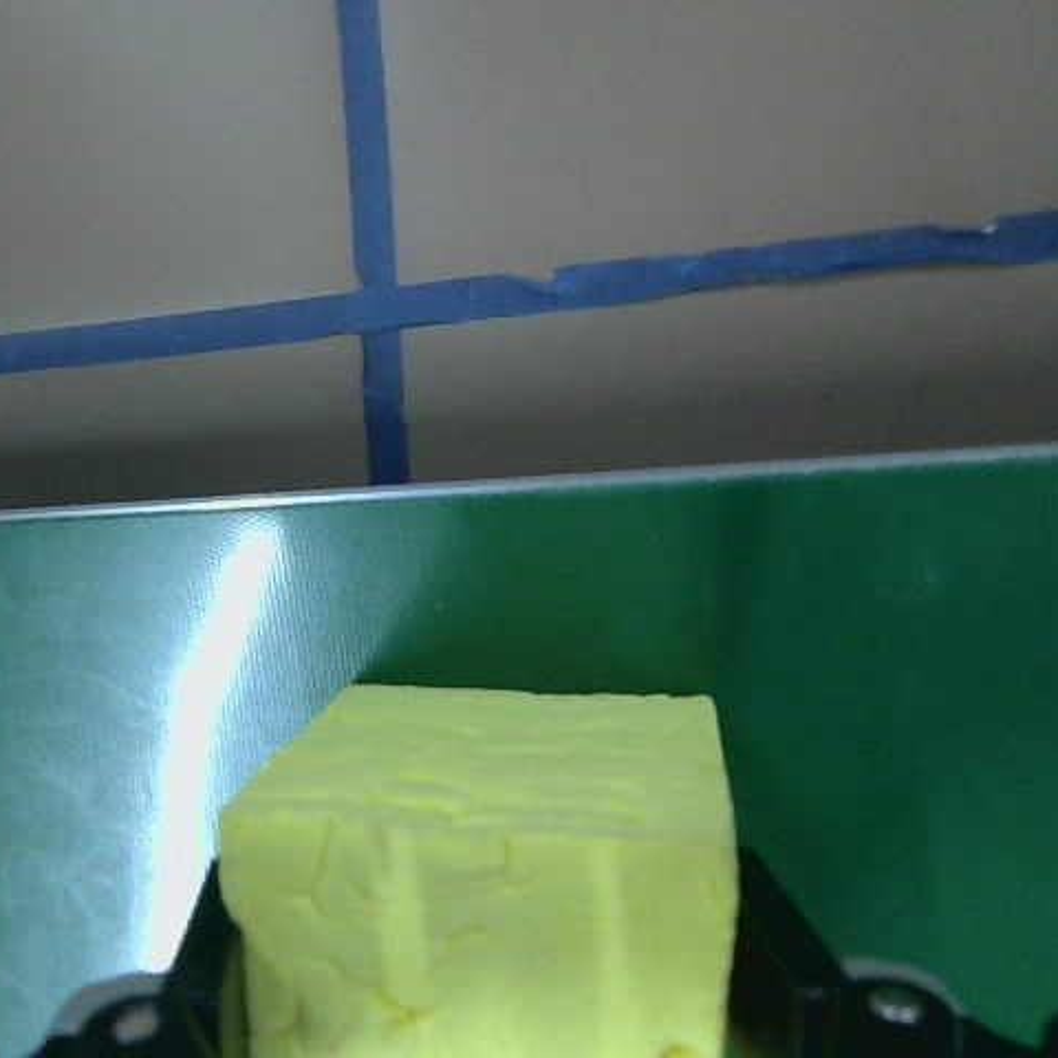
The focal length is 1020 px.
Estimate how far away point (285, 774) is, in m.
0.138
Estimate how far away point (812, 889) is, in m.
0.162
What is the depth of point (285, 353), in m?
0.252
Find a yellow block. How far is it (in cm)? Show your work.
Position in the image: (470, 871)
Opposite edges: (221, 871), (735, 871)
Span in pixels = 735 - 221 = 514 px
True span ≈ 6.2 cm
Depth = focal length * true span / span in pixels = 1020 * 6.2 / 514 = 12.3 cm
